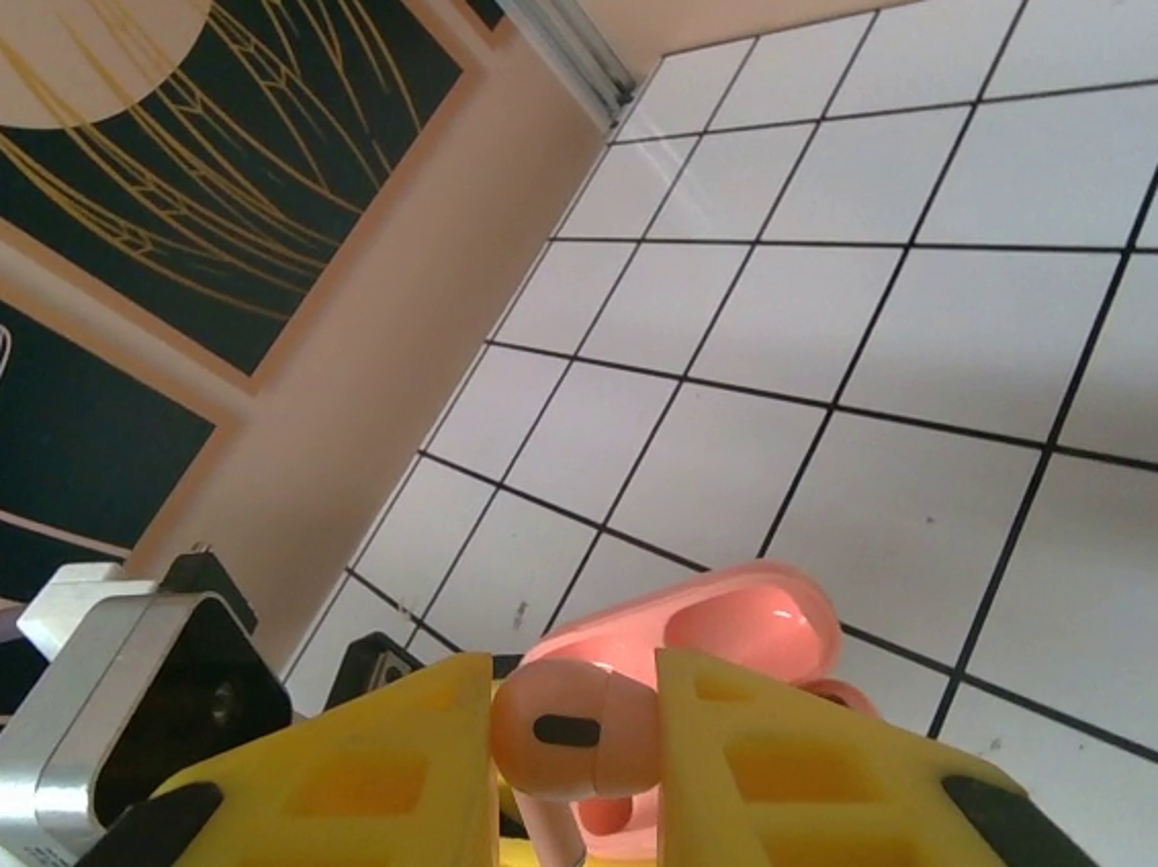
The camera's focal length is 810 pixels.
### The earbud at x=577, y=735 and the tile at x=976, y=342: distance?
34.9 centimetres

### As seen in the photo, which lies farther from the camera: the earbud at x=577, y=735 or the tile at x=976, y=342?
The tile

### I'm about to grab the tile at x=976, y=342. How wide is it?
9.2 centimetres

